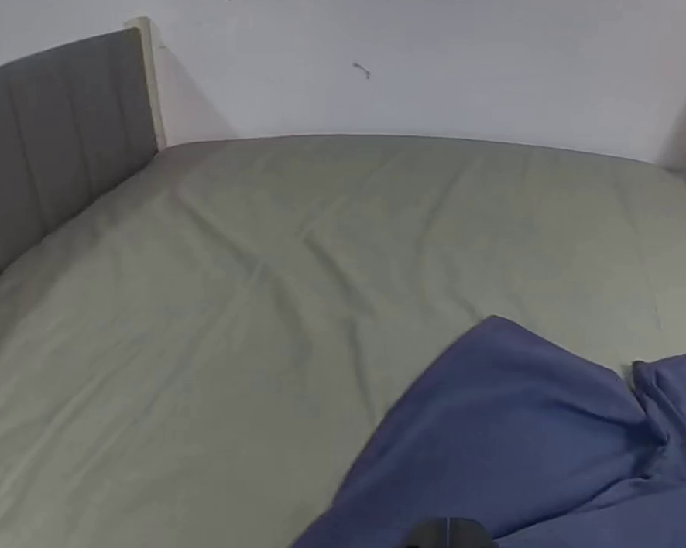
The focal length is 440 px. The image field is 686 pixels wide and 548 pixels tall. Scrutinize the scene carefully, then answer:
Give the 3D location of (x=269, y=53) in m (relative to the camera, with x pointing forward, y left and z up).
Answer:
(1.083, 0.215, 0.579)

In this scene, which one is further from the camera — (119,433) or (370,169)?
(370,169)

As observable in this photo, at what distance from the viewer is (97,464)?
0.337 m

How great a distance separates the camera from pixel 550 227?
631 millimetres

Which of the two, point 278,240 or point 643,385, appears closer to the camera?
point 643,385

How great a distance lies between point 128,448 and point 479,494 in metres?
0.301

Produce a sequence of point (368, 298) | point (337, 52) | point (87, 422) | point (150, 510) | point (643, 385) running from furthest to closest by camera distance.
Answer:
point (337, 52)
point (368, 298)
point (87, 422)
point (643, 385)
point (150, 510)

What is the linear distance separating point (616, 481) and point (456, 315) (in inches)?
9.59

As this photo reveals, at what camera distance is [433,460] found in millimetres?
306

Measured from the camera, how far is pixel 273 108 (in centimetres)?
116.1

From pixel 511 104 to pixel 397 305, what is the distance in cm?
79.9

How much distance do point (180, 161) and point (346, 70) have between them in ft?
1.538

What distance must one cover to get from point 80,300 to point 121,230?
21.5cm

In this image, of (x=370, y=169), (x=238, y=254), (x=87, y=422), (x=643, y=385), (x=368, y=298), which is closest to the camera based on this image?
(x=643, y=385)

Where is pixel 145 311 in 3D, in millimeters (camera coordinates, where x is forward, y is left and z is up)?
(523, 247, -39)

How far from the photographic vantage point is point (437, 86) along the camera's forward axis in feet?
3.421

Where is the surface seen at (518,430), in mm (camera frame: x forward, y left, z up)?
(319, -139, -126)

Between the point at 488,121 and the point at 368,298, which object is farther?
the point at 488,121

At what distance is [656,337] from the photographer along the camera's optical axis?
0.400 metres

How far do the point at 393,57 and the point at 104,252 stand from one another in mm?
790

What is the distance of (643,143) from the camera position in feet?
3.185

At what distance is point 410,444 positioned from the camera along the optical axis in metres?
0.321

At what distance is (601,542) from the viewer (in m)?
0.217
